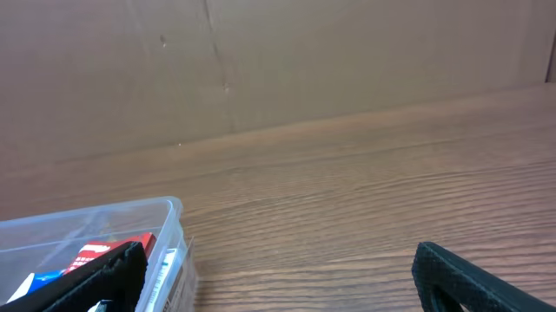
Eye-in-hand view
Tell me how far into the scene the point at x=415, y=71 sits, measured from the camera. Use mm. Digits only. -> 586
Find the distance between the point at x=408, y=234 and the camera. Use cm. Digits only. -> 30.8
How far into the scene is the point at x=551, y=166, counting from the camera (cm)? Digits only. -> 36.0
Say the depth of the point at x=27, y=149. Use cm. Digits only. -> 65.9
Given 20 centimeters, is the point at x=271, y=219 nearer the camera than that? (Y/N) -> N
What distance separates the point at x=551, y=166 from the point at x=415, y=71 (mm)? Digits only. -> 302
